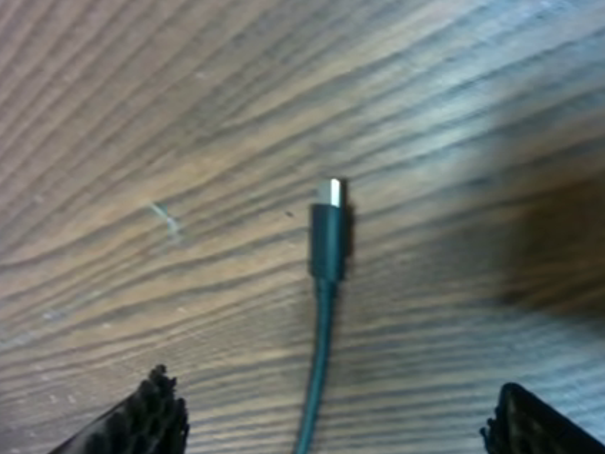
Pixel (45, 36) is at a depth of 17.1 centimeters.
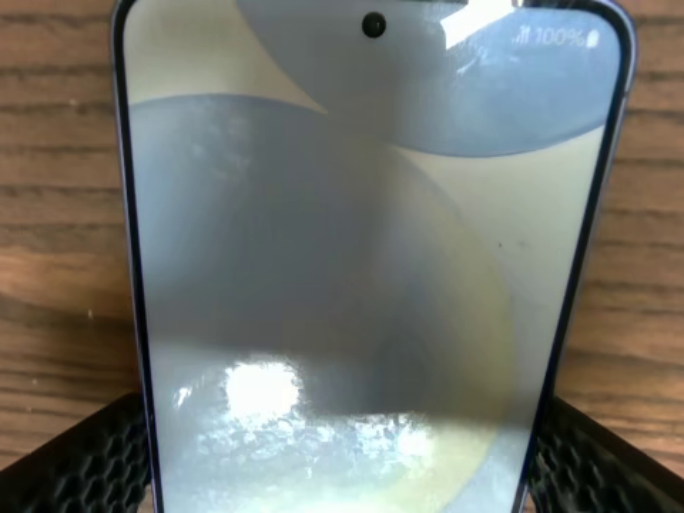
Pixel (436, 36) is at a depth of 6.6 centimeters.
